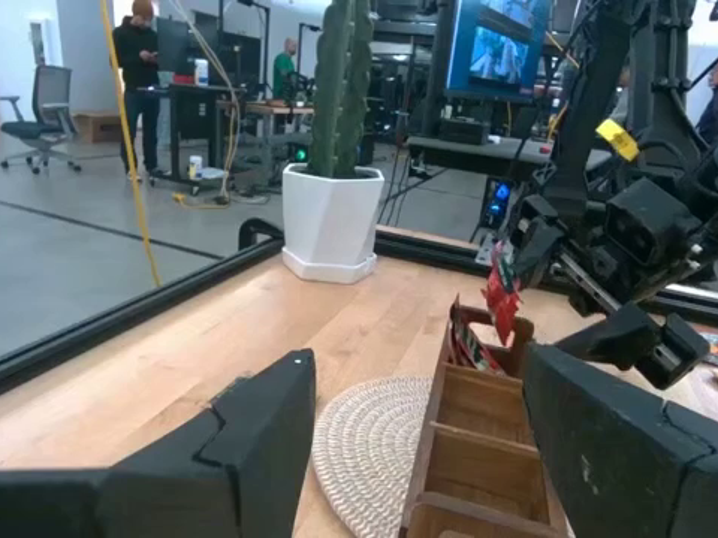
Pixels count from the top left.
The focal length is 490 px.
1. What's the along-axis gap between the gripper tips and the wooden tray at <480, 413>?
About 0.203 m.
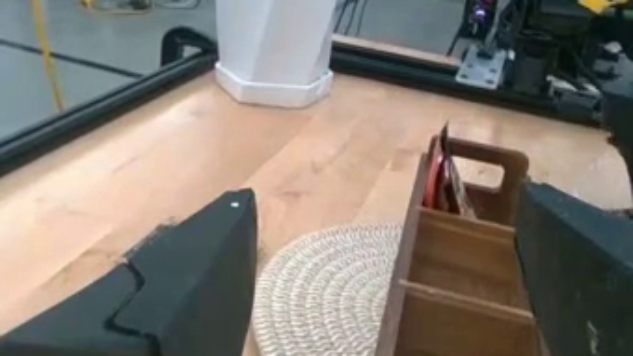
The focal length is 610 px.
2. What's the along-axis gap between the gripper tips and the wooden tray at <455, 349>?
About 0.141 m.
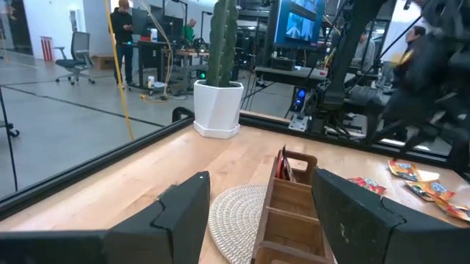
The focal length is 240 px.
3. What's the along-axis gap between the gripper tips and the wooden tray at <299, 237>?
About 0.139 m.
